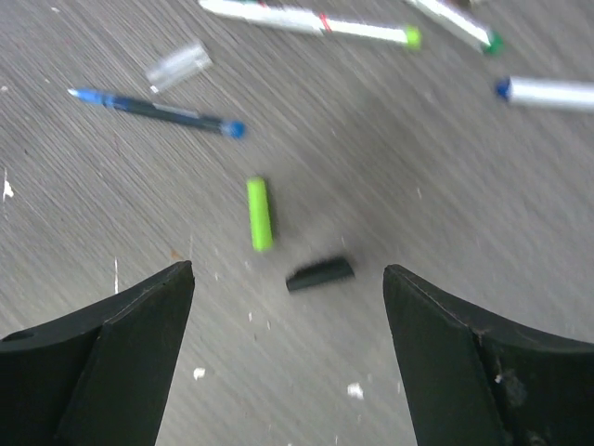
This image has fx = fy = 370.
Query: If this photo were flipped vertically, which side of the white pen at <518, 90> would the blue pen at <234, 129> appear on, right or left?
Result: Left.
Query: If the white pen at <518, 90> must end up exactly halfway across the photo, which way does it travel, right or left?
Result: Left.
